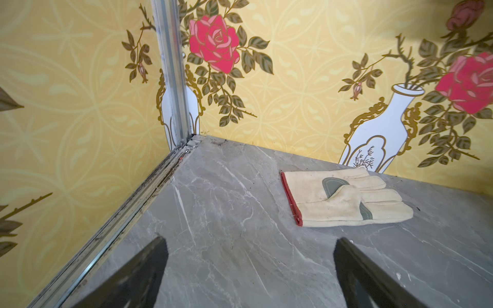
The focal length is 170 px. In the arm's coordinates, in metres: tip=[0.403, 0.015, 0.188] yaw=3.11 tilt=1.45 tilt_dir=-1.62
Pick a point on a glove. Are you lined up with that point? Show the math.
Glove: at (344, 198)
Spot straight below the gripper: below the picture
Offset right in the picture ≈ 0.212 m
Offset up in the picture ≈ 0.188 m
Picture right, in the arm's axes = (cos(yaw), sin(yaw)) = (cos(3.11), sin(3.11)) = (-1.000, 0.032)
Picture up, in the arm's axes = (-sin(yaw), cos(yaw)) = (-0.032, -1.000)
Move = offset right × picture right + offset up × picture up = 0.212 × (-1.000, 0.032) + 0.188 × (-0.032, -1.000) = (-0.218, -0.181) m
Goal = tip + move = (0.403, 0.015) + (-0.218, -0.181) = (0.185, -0.166) m
Distance to move = √((-0.218)² + (-0.181)²) = 0.283 m
Lined up (within 0.02 m)? 0.283 ≥ 0.02, so no
